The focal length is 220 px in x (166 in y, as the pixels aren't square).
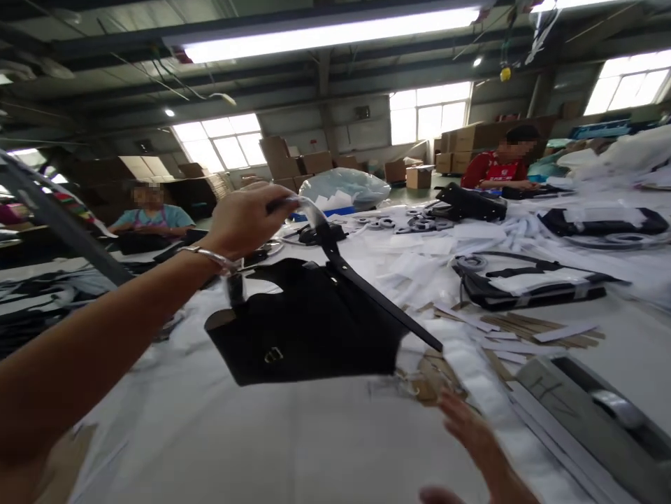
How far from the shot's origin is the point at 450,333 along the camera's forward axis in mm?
506

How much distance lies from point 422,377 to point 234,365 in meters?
0.350

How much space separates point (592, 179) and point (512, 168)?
21.64 inches

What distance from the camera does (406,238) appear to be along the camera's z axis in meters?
1.016

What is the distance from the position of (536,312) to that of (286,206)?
2.270ft

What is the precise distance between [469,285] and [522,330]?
17.5 cm

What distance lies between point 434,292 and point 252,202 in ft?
2.001

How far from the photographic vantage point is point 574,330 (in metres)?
0.484

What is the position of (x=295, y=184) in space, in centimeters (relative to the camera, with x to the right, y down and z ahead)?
(-75.4, -168.6, 408.6)

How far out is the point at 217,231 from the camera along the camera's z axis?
8.87 inches

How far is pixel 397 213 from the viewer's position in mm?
1396

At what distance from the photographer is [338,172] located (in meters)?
2.652

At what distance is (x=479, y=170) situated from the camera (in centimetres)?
160.3

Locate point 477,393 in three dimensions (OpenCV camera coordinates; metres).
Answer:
(0.250, 0.329, 0.380)

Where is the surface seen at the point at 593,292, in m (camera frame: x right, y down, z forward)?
(0.667, 0.138, 0.559)

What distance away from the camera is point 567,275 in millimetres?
578

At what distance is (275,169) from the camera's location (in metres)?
3.611
